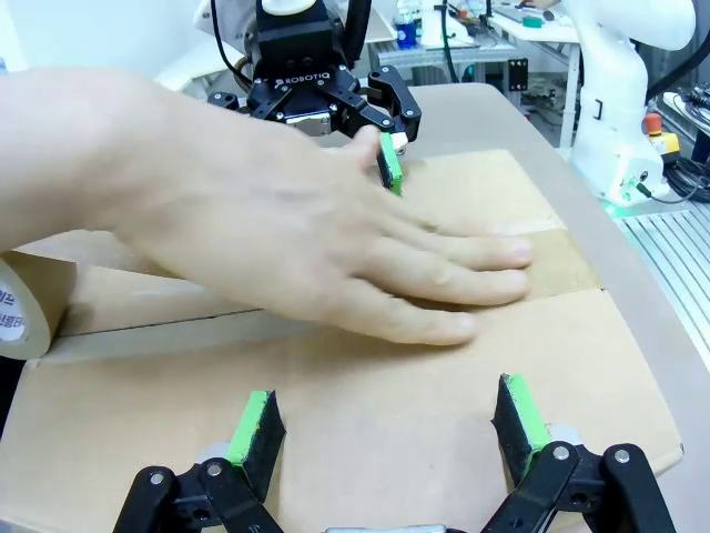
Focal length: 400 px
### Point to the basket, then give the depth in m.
No basket in this image.

